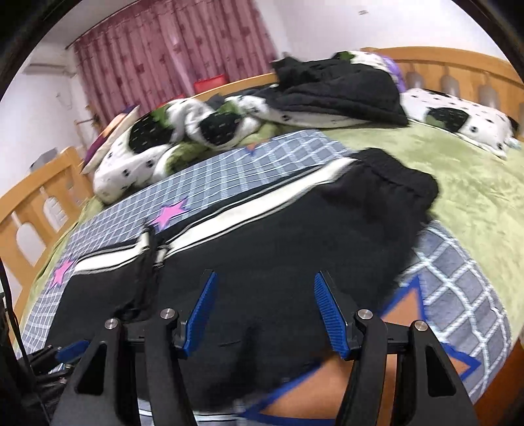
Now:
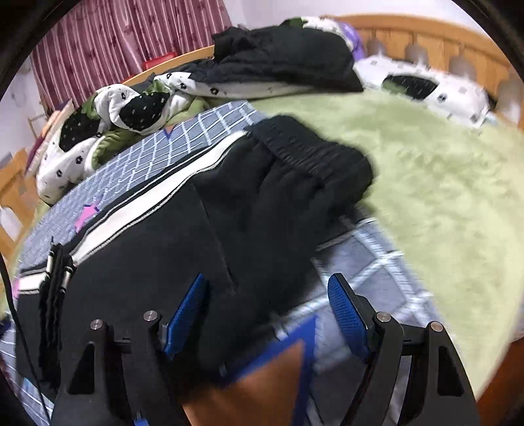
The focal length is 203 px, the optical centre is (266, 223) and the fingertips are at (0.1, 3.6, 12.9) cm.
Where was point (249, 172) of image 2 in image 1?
[364, 186]
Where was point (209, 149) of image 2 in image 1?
[321, 167]
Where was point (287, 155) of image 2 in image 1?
[391, 176]
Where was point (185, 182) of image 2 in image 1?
[308, 190]
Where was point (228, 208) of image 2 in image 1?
[351, 211]
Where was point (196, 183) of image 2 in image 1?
[321, 192]
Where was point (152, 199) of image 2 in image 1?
[271, 202]
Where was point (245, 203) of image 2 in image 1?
[365, 208]
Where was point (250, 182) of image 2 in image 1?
[367, 193]
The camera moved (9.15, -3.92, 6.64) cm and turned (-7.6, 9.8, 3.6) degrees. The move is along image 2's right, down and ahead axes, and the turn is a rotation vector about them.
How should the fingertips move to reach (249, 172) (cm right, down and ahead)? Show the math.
Same point in image 1: (364, 186)
Lens distortion: too large to triangulate
Depth: about 16.7 cm
Right of the camera = (x - centre x) * depth / focal length = (249 - 266) * 16.7 / 203 = -1.4 cm
Down from the camera = (y - centre y) * depth / focal length = (172 - 223) * 16.7 / 203 = -4.2 cm
Offset = (right, down, depth) - fingertips = (-1.4, -4.2, 16.7) - (0.1, 3.6, 12.9) = (-1.5, -7.8, 3.8) cm
Would the fingertips close on that exact spot? no
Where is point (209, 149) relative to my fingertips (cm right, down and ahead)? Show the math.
Same point in image 1: (321, 167)
Lens distortion: too large to triangulate
Depth: about 22.4 cm
Right of the camera: about -6.7 cm
Down from the camera: about -8.8 cm
Offset = (right, down, depth) - fingertips = (-6.7, -8.8, 22.4) - (0.1, 3.6, 12.9) = (-6.8, -12.4, 9.5) cm
Would the fingertips close on that exact spot? no
